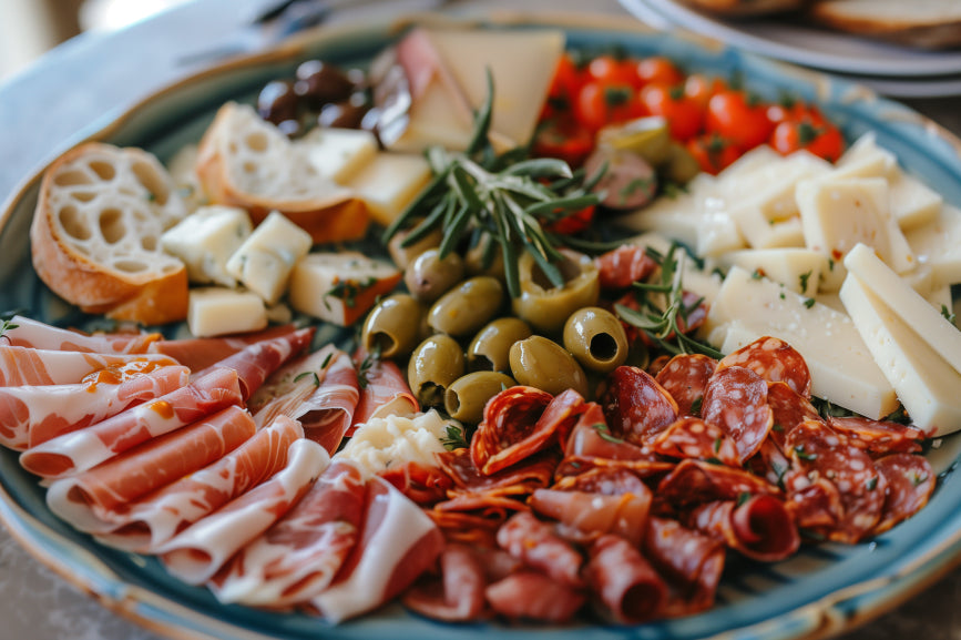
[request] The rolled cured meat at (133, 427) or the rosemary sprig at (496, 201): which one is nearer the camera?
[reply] the rolled cured meat
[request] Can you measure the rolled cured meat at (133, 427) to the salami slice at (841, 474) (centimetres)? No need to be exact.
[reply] 20 cm
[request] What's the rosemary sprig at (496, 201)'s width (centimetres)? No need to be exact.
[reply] 6 cm
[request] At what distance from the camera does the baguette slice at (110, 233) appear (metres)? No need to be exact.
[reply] 0.37 m
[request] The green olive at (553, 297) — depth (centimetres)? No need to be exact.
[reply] 33 cm
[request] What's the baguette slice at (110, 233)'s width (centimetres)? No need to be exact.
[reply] 6 cm
